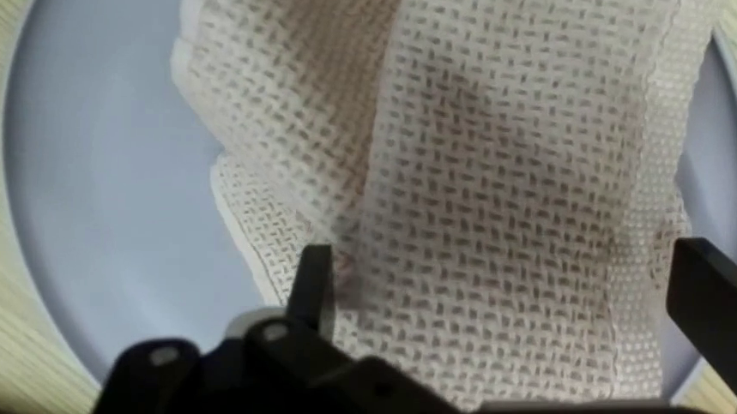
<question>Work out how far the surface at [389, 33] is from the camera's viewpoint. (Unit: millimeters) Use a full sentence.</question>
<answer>From the viewpoint of this photo, the surface at [389, 33] is 180 mm away.</answer>
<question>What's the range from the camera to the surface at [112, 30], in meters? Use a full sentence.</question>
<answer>Relative to the camera, the surface at [112, 30] sits at a depth of 0.222 m.</answer>
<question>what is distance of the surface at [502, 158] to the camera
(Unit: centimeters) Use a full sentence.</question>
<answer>Measured from the camera, the surface at [502, 158] is 16.4 cm away.</answer>
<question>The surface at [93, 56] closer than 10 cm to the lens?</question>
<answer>no</answer>
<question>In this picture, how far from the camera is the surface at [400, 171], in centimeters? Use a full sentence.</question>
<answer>Looking through the camera, the surface at [400, 171] is about 15.9 cm away.</answer>
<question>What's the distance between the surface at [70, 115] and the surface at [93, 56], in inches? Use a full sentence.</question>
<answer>The distance from the surface at [70, 115] to the surface at [93, 56] is 1.0 in.</answer>
